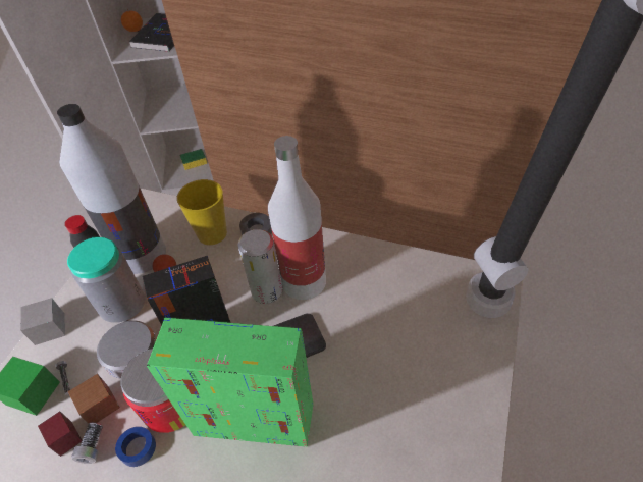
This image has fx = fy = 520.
what depth is the bolt located at x=88, y=445 at
A) 458 mm B) 710 mm
B) 710 mm
How far does the bolt located at x=88, y=445 sit from the block located at x=59, y=433?
A) 23 mm B) 40 mm
B) 40 mm
How far is the box located at x=185, y=292 to the spot at pixel x=124, y=365?
A) 357 mm B) 35 mm C) 165 mm D) 76 mm
C) 165 mm
Check whether the distance from the camera to the block located at x=59, y=433 exceeds 300 mm.
A) Yes B) No
A) Yes
Can you measure the spot at pixel x=135, y=162 to the spot at pixel x=272, y=417?
A) 2748 mm B) 1356 mm
B) 1356 mm
Which one is more distant from the lens: the spot at pixel x=272, y=417 or the spot at pixel x=124, y=365?
A) the spot at pixel x=124, y=365 B) the spot at pixel x=272, y=417
A) the spot at pixel x=124, y=365
How far is the spot at pixel x=12, y=227 away from the spot at pixel x=173, y=169?
A) 584 mm B) 869 mm
A) 584 mm
Say how far the spot at pixel x=45, y=124 is from the spot at pixel x=451, y=468.
A) 2227 mm B) 4464 mm
A) 2227 mm
